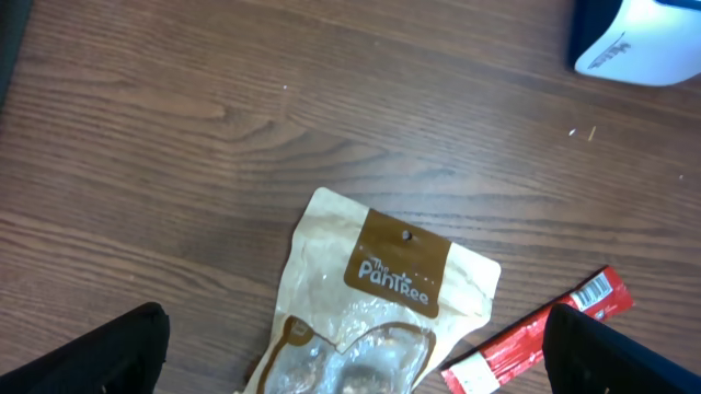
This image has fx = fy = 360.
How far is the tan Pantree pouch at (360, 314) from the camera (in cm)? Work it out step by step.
Actual span ~ 13.5 cm
Endpoints: (280, 289), (454, 343)
Span in the image = sqrt((454 - 280)**2 + (343 - 289)**2) = 182 px
Depth = focal length * actual span / span in the image = 360 * 13.5 / 182 = 26.7 cm
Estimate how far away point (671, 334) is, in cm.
28.1
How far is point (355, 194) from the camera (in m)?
0.28
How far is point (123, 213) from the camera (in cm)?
27.5
